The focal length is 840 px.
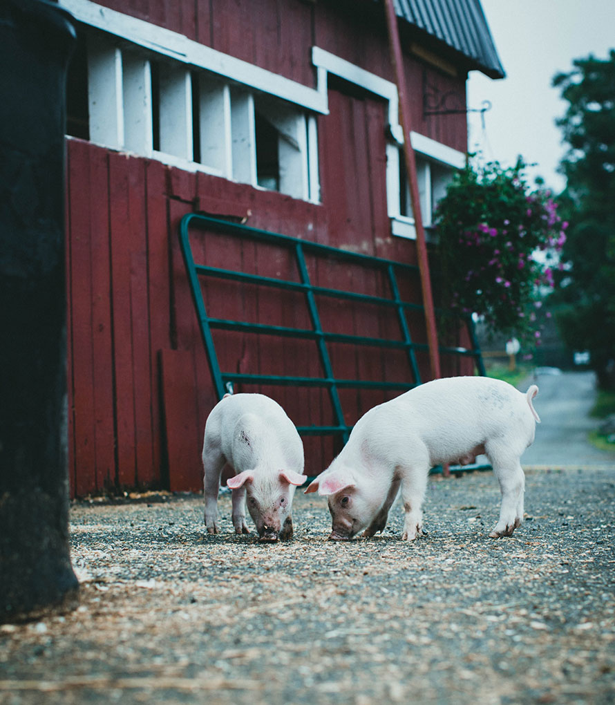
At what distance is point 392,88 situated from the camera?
9.57m

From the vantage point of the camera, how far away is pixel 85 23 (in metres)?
6.05

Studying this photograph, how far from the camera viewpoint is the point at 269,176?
990 centimetres

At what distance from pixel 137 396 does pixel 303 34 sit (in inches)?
163

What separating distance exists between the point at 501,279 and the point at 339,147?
2.32 m

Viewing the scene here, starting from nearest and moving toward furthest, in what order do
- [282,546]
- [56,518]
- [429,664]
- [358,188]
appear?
[429,664]
[56,518]
[282,546]
[358,188]

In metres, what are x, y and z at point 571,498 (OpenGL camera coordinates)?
(1.97, -1.09, -6.27)

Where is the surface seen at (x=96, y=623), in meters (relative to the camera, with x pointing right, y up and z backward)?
(-0.58, -0.74, -2.30)

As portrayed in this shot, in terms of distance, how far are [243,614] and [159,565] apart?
2.99 ft

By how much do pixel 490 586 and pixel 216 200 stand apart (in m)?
4.92

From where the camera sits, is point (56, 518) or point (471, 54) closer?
point (56, 518)

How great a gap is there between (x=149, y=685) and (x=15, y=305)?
3.72ft

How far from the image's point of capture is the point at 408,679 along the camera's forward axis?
183cm

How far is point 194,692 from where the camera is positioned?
1744 millimetres

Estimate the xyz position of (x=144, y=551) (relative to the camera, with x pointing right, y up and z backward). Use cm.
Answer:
(-70, -86, -362)

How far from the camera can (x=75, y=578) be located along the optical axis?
2.51m

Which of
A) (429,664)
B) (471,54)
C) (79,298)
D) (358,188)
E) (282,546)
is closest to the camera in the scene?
(429,664)

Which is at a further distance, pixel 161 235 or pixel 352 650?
pixel 161 235

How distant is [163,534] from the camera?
14.1 feet

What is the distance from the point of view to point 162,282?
6.68 meters

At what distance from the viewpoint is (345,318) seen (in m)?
8.60

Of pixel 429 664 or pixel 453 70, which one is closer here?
pixel 429 664

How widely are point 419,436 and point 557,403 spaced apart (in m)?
22.5
